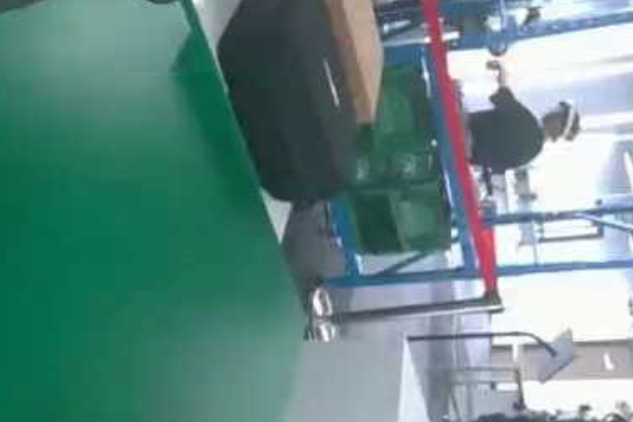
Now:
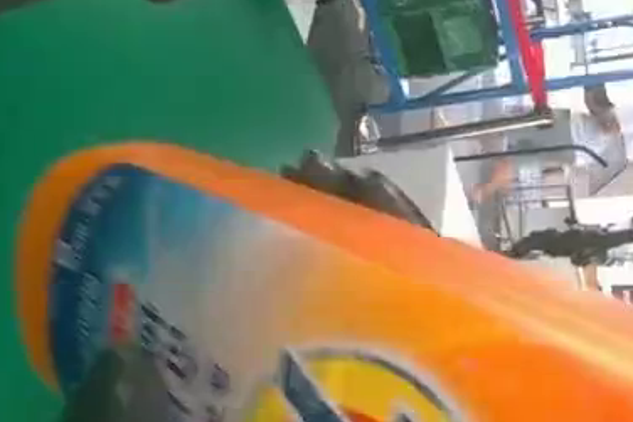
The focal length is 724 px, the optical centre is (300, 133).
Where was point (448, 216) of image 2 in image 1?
[402, 409]
